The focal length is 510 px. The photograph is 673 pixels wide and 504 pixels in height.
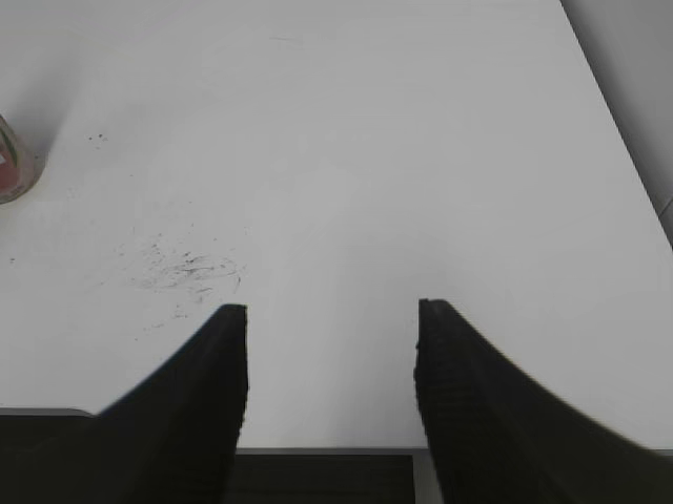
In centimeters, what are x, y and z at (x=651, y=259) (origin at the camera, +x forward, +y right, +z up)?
(39.1, 23.5, -2.0)

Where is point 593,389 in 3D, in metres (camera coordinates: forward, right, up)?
(0.336, 0.164, -0.101)

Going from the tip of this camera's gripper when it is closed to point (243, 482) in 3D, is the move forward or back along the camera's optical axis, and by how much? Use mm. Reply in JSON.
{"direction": "forward", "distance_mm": 189}

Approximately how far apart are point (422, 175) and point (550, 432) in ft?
1.27

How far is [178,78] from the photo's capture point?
537mm

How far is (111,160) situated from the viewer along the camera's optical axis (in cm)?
47.1

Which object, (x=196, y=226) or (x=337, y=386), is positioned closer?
(x=337, y=386)

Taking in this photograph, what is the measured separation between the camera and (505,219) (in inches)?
16.39

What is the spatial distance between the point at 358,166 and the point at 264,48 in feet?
0.66

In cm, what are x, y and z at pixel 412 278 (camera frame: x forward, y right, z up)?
(38.7, 5.5, -3.5)

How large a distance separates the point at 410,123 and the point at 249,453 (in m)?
0.32

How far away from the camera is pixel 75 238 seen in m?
0.42

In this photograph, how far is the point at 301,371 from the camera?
0.35m

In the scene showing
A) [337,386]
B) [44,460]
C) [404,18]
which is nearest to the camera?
[44,460]

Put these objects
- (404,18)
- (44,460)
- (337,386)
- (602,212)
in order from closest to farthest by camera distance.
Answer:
(44,460) → (337,386) → (602,212) → (404,18)

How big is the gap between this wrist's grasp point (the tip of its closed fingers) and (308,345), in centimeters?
24.3

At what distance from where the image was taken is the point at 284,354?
35.4 cm

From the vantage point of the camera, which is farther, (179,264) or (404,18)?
(404,18)

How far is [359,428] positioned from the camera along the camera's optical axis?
0.32 metres

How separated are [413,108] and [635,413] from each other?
0.31 m

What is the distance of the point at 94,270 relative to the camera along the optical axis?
39.9 centimetres

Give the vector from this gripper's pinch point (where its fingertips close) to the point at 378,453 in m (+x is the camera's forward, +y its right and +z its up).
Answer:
(0.196, 0.025, -0.109)

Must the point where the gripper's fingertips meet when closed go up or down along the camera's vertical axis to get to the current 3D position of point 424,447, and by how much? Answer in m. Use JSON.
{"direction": "down", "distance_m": 0.106}

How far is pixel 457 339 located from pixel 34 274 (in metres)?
0.40

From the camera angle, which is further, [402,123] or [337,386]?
[402,123]

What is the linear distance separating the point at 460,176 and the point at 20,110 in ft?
1.41

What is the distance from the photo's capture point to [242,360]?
0.364 feet
